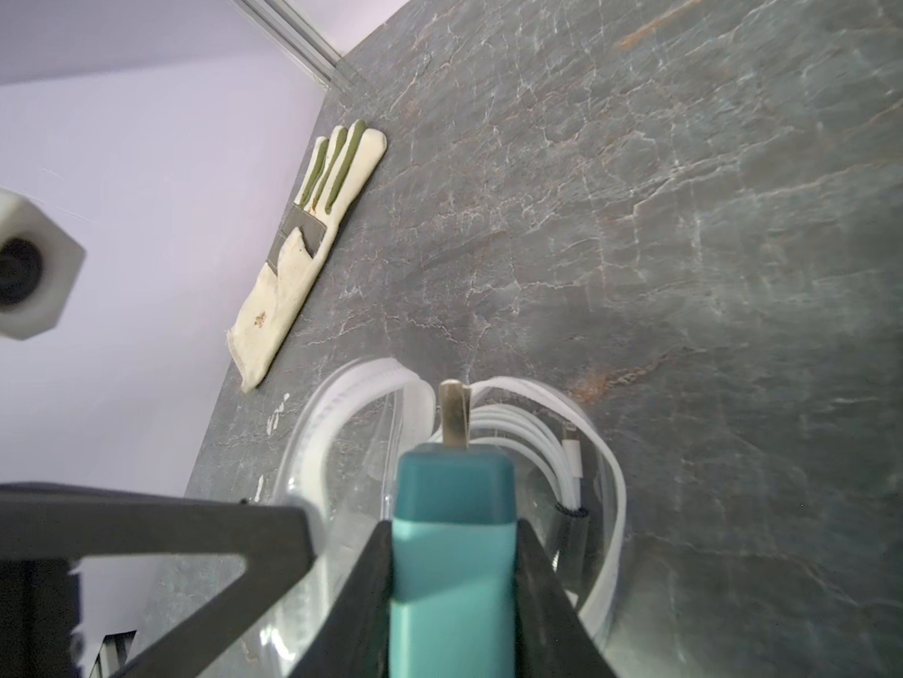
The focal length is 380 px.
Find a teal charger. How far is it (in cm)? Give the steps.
Pixel: (453, 526)
Edges: (393, 560), (514, 561)
Size in the image = √((514 - 393)² + (561 - 560)²) = 121 px
Physical size ≈ 2.6 cm
Depth = focal length × physical size / size in the image = 380 × 2.6 / 121 = 8.2 cm
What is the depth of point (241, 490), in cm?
32.3
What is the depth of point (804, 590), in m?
0.099
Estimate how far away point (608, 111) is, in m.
0.189
